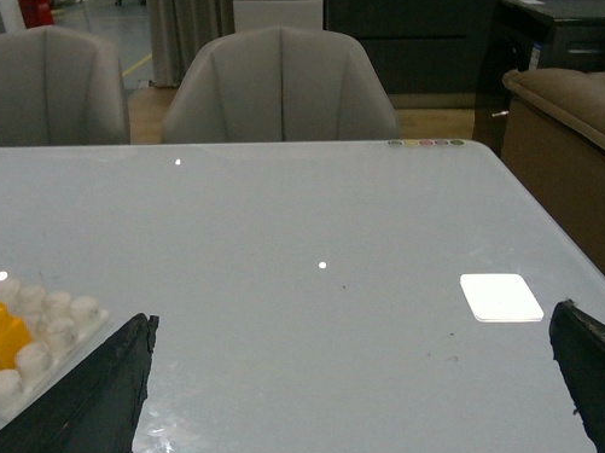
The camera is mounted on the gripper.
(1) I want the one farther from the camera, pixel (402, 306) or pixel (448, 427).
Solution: pixel (402, 306)
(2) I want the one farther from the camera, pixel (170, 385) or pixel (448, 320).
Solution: pixel (448, 320)
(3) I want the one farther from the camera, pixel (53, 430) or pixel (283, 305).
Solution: pixel (283, 305)
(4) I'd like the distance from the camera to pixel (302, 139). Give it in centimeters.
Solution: 100.7
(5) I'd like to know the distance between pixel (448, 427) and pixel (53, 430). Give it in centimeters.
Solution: 37.2
